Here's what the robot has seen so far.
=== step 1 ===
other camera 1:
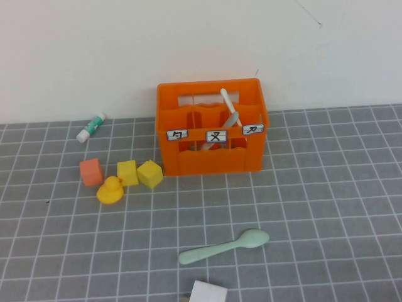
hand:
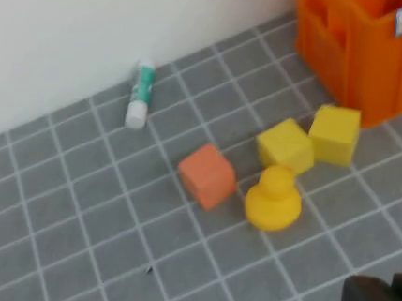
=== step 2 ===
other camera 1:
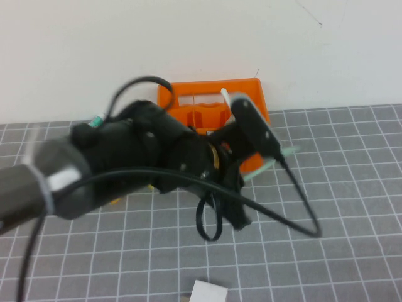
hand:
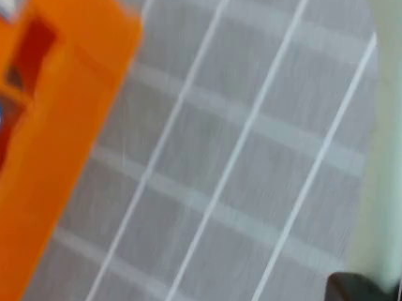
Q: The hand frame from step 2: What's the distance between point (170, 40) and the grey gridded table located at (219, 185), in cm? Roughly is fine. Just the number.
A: 9
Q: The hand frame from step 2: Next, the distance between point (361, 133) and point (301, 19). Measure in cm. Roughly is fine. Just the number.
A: 7
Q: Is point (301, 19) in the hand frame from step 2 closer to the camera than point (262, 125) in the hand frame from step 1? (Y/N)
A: Y
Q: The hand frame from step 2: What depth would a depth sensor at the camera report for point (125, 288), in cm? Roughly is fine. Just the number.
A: 30
